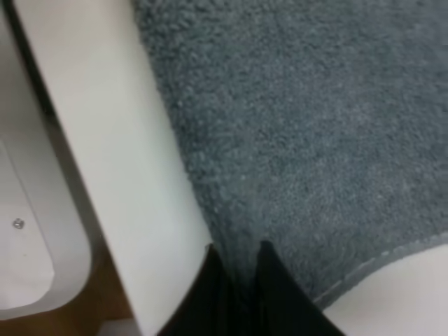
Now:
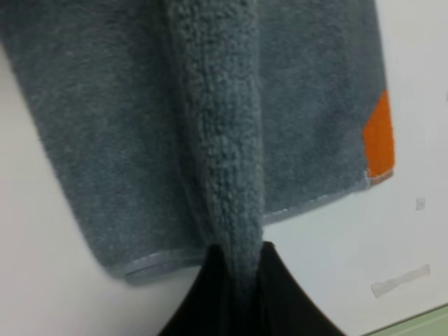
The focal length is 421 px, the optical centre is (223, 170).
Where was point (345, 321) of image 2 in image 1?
out of view
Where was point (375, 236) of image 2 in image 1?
out of view
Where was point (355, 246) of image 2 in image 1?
out of view
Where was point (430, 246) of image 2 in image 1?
out of view
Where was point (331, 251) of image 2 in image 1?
out of view
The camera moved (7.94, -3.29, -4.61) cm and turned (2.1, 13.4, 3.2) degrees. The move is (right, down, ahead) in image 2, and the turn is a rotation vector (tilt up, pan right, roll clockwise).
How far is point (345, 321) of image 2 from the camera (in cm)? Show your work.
Match in image 1: out of view, so can't triangulate
Depth by eye: about 26.7 cm
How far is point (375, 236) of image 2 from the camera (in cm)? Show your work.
Match in image 1: out of view, so can't triangulate
Depth by eye: about 25.5 cm
